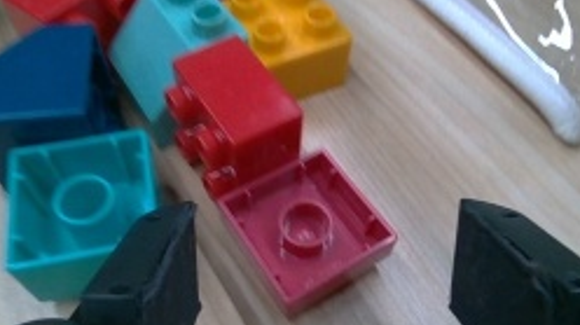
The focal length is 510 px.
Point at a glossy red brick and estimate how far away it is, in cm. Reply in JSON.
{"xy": [314, 232], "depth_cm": 12.6}
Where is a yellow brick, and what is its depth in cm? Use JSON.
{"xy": [298, 31], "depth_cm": 15.0}
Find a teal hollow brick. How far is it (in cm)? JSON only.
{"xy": [80, 183], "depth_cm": 11.8}
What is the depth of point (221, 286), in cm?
12.7
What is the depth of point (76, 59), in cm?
12.3
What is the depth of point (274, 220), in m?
0.128
